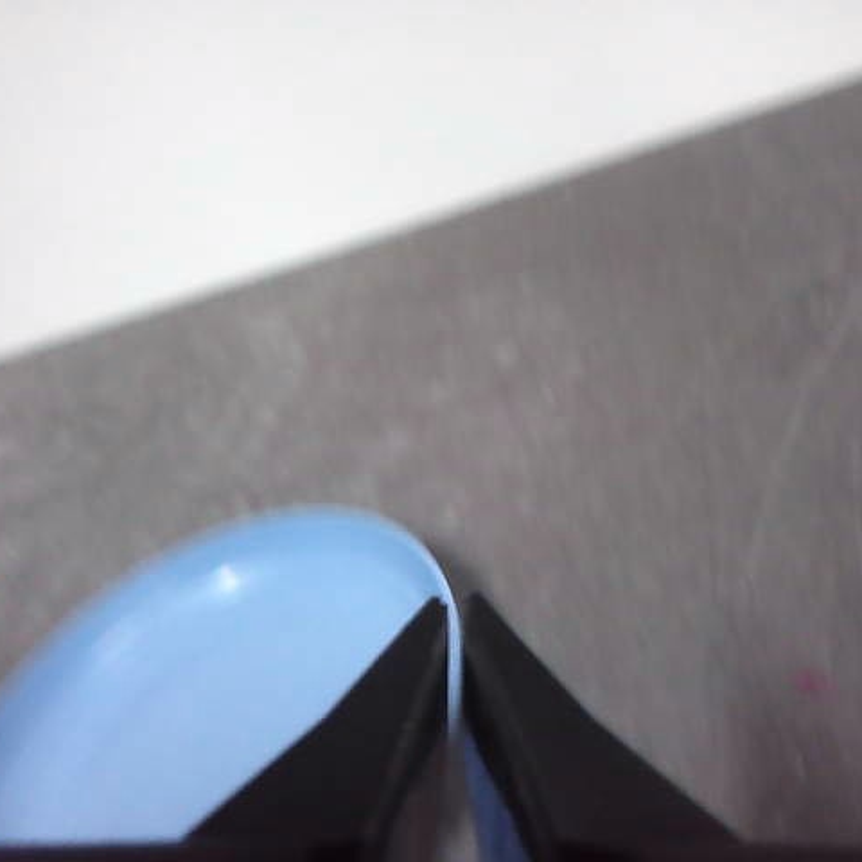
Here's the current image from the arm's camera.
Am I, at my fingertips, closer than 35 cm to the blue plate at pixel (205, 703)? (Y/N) Y
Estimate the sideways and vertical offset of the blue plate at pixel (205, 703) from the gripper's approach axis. left 9.4 cm / down 13.8 cm
